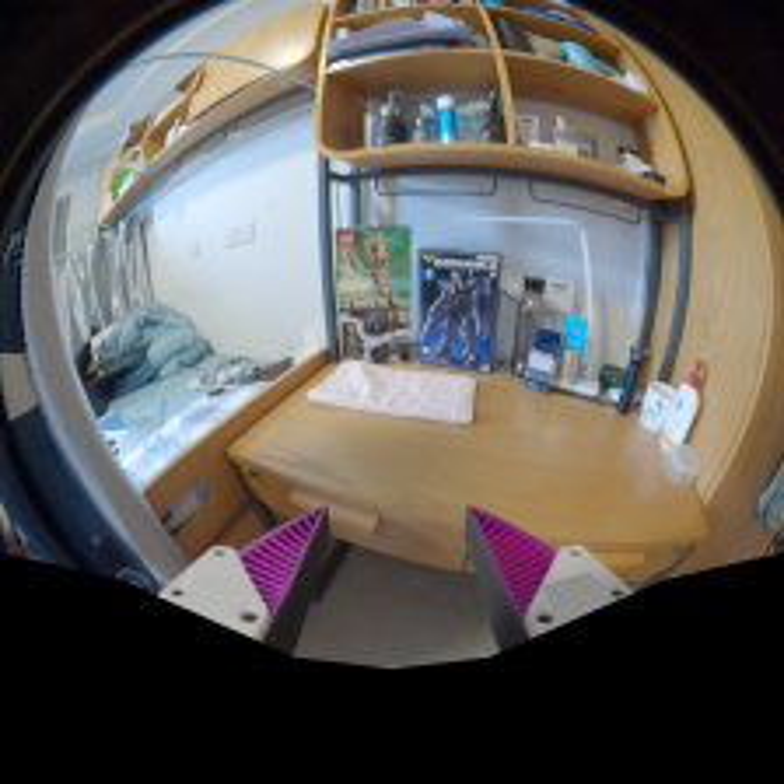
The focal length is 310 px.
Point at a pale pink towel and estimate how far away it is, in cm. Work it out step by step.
Location: (393, 393)
Opposite edges: (321, 381), (474, 401)
Apparent span = sqrt((474 - 321)^2 + (401 - 381)^2) = 154 px
True span: about 35.4 cm
Depth = focal length * true span / apparent span = 310 * 35.4 / 154 = 71.3 cm
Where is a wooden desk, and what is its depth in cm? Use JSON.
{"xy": [491, 463], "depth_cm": 48.1}
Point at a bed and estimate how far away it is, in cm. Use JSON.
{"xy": [159, 386], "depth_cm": 109.3}
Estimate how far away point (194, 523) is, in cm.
44.9
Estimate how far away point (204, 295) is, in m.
1.260
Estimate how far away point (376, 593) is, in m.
0.929
